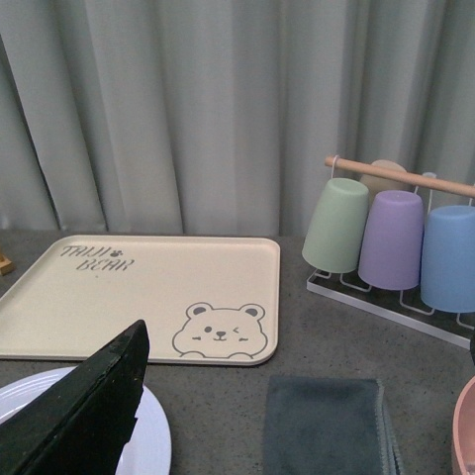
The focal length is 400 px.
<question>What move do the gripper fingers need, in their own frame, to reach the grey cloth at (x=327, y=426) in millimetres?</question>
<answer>right by 47 mm, down by 274 mm, forward by 164 mm</answer>
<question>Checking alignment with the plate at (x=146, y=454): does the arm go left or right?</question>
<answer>left</answer>
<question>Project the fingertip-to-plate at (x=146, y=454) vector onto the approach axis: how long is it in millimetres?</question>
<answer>126 mm</answer>
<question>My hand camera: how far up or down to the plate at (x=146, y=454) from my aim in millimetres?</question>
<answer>down by 261 mm</answer>
